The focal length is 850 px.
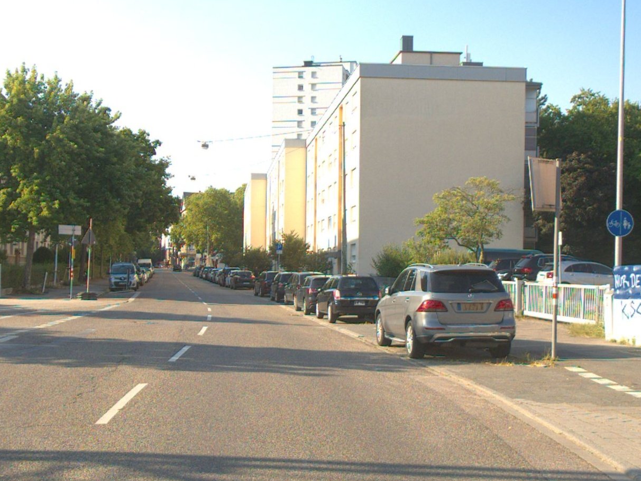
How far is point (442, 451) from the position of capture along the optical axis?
7.50 metres

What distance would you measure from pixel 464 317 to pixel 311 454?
29.9 feet

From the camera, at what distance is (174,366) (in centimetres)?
1348

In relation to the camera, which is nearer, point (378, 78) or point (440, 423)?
point (440, 423)

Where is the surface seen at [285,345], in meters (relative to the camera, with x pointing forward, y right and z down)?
(18.28, -0.76, 2.15)

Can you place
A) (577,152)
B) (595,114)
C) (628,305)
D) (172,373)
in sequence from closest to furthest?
(172,373) → (628,305) → (577,152) → (595,114)

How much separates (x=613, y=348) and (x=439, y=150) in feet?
156

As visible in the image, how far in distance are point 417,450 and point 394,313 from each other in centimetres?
1062

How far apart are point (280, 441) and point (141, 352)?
28.3 ft

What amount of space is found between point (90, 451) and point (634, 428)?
5.52m

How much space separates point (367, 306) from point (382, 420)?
18.1 meters

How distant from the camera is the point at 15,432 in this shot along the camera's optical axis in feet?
25.7

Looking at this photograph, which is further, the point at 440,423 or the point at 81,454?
the point at 440,423

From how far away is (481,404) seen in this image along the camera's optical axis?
421 inches

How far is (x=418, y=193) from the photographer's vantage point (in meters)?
63.8

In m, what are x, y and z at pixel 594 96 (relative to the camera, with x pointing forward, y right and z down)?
(69.54, 21.71, -10.91)

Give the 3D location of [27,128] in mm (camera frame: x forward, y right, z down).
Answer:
(42651, -14844, -5408)

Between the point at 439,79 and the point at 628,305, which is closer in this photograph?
the point at 628,305

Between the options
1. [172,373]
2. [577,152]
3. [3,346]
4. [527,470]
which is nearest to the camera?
[527,470]

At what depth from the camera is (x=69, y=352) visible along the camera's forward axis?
15308 mm

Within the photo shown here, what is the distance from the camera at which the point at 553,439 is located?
8359 mm

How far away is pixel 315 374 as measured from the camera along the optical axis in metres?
13.4

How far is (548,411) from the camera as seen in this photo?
10055mm
